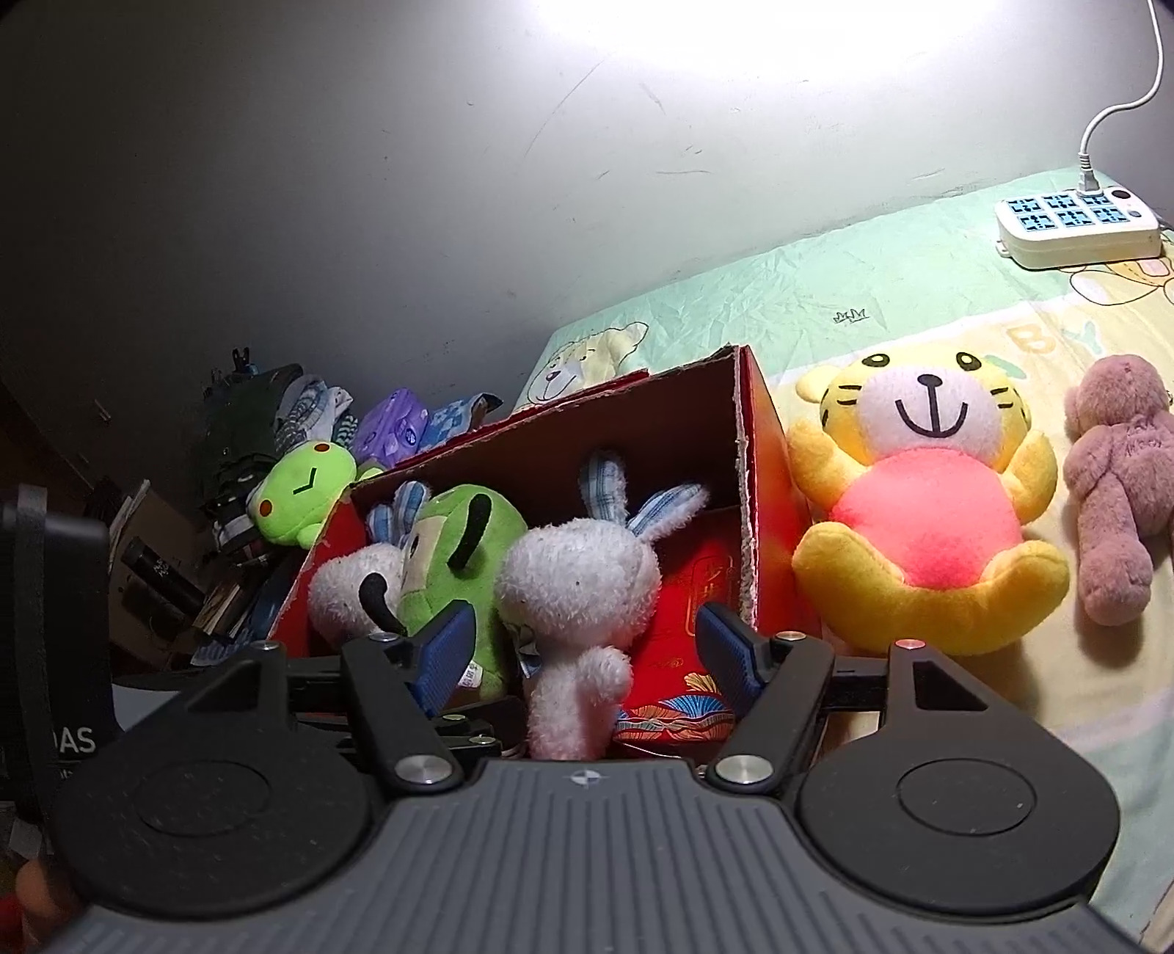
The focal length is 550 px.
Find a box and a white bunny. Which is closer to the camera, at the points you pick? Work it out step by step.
Box: at (703, 422), depth: about 26.6 cm
White bunny: at (580, 584), depth: about 22.5 cm
Depths: 22.5 < 26.6
Closer to the camera: white bunny
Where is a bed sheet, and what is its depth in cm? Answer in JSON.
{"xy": [923, 273], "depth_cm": 40.1}
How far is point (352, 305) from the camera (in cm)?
76.6
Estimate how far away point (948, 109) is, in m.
0.395
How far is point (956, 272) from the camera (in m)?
0.378
